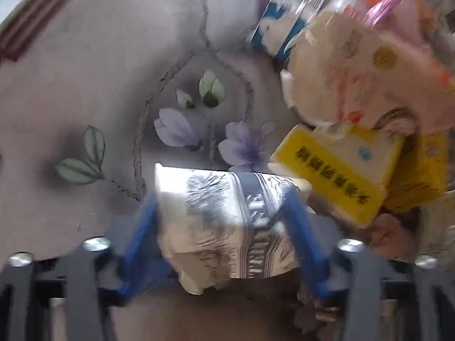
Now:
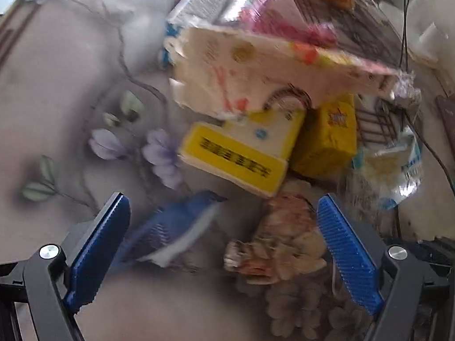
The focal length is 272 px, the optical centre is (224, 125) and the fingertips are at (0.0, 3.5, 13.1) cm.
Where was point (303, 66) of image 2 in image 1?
[432, 88]
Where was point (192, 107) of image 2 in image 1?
[300, 108]
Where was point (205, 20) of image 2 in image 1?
[310, 9]
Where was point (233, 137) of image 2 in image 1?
[334, 152]
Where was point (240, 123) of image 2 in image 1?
[333, 135]
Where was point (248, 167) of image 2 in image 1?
[345, 189]
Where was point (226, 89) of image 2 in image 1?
[344, 96]
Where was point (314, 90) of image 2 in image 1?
[428, 117]
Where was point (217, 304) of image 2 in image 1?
[268, 339]
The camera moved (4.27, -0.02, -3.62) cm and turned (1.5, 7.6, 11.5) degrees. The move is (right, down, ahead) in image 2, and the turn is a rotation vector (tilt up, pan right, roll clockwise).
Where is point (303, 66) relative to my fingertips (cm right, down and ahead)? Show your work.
In image 1: (432, 88)
Lens distortion: too large to triangulate
Estimated depth ≈ 17.4 cm
Right of the camera ≈ 5.3 cm
Down from the camera ≈ -4.0 cm
From the fingertips = (right, down, depth) − fingertips = (5.3, -4.0, 17.4) − (0.0, 3.5, 13.1) = (5.3, -7.5, 4.3) cm
Is that point where the fingertips would close? no
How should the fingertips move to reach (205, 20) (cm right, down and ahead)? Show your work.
In image 1: (310, 9)
Lens distortion: too large to triangulate
Estimated depth ≈ 24.7 cm
Right of the camera ≈ -1.8 cm
Down from the camera ≈ -10.1 cm
From the fingertips = (right, down, depth) − fingertips = (-1.8, -10.1, 24.7) − (0.0, 3.5, 13.1) = (-1.8, -13.6, 11.6) cm
Is that point where the fingertips would close? no
